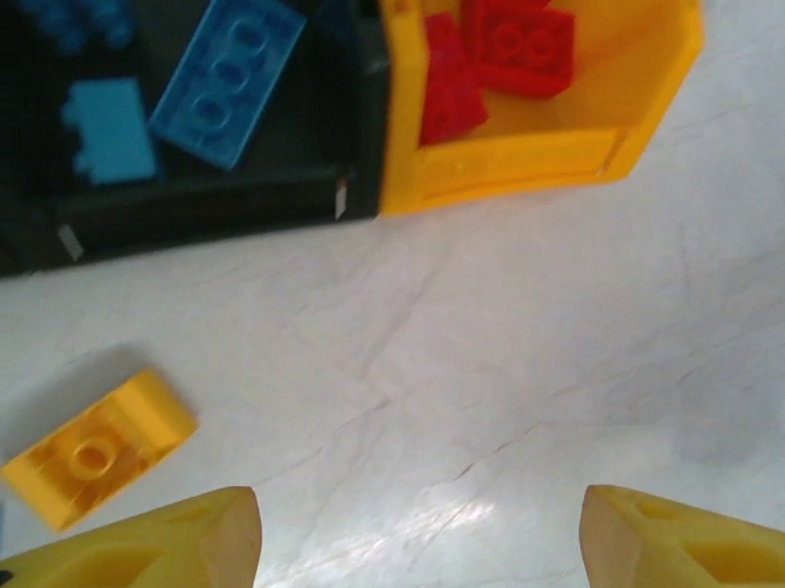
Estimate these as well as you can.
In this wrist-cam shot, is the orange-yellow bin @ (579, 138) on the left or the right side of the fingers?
Right.

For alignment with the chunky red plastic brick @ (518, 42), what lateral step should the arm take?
Right by 4.5 centimetres.

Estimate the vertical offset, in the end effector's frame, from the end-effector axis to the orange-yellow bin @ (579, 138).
Up by 4.6 centimetres.

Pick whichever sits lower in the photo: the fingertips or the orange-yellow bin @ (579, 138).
The fingertips.

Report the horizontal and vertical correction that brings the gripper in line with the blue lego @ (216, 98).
Left by 7.3 centimetres; up by 6.2 centimetres.

